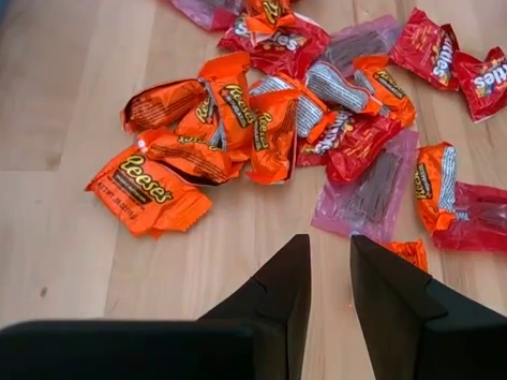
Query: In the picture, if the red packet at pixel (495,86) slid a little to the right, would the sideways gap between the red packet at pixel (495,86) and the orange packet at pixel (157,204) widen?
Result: yes
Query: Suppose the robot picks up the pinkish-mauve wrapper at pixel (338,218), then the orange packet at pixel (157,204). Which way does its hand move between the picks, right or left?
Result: left
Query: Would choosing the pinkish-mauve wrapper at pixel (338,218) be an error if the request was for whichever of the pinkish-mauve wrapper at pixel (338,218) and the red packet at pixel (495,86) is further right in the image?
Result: yes
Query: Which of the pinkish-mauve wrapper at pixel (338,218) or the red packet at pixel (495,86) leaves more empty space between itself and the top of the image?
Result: the pinkish-mauve wrapper
